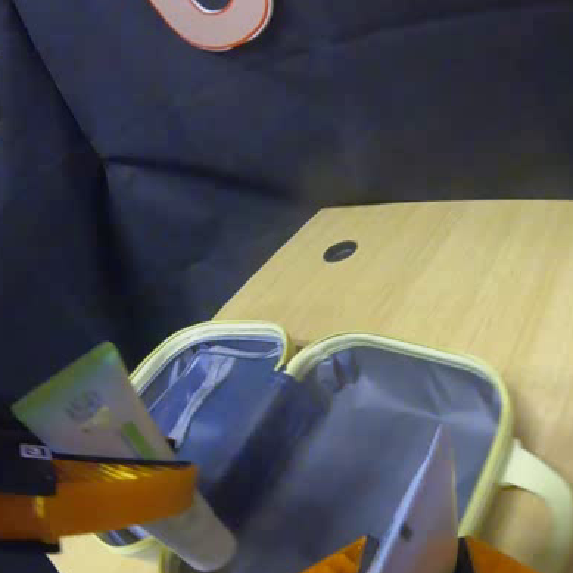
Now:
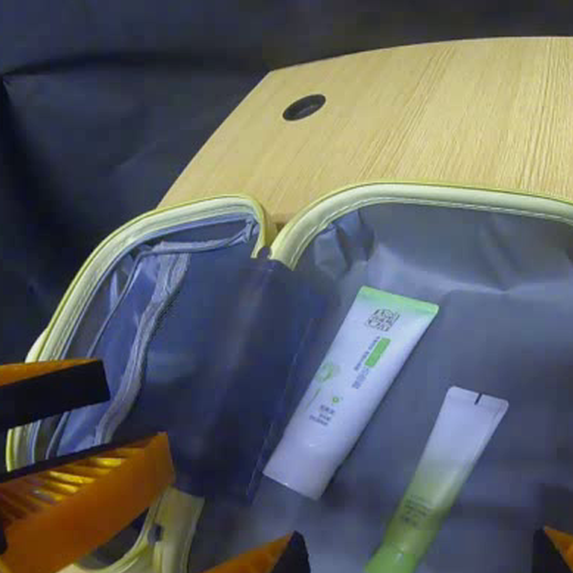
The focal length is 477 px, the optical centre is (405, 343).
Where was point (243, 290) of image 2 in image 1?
[265, 391]
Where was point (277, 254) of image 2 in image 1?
[291, 370]
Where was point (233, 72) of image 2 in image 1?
[291, 204]
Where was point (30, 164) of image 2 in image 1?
[113, 246]
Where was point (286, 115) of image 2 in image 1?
[325, 256]
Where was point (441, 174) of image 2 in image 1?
[423, 324]
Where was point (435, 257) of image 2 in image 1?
[396, 388]
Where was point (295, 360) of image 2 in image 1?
[290, 444]
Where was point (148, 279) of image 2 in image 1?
[201, 369]
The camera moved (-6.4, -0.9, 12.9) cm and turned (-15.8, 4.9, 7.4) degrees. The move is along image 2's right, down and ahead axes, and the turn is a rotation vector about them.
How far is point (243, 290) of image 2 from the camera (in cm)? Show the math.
Same point in image 1: (265, 391)
Lens distortion: too large to triangulate
Depth ≈ 25.8 cm
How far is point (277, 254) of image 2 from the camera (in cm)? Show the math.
Same point in image 1: (291, 370)
Lens distortion: too large to triangulate
Depth ≈ 27.0 cm
